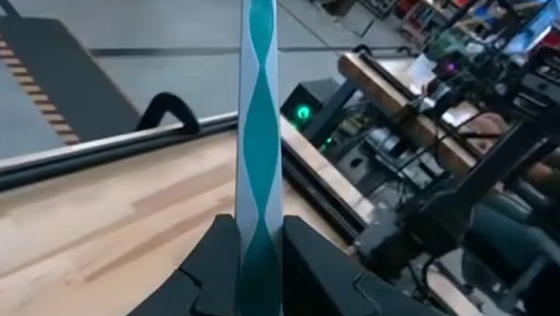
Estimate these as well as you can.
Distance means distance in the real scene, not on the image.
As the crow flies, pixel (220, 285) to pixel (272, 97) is 6.0 centimeters.
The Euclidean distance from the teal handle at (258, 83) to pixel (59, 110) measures 204.2 centimeters.
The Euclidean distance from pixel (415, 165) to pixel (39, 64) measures 225.8 centimeters.
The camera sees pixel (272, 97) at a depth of 11.5 centimeters.
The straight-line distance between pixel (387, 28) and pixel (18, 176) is 607.9 centimeters.
